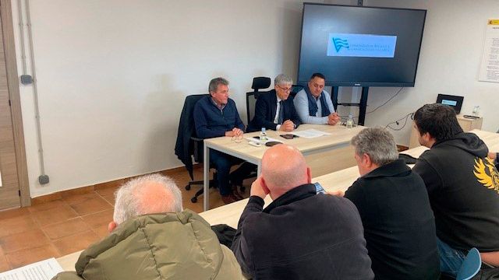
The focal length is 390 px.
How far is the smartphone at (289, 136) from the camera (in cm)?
354.3
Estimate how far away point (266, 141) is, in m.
3.365
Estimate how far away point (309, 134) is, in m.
3.689
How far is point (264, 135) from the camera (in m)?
3.419
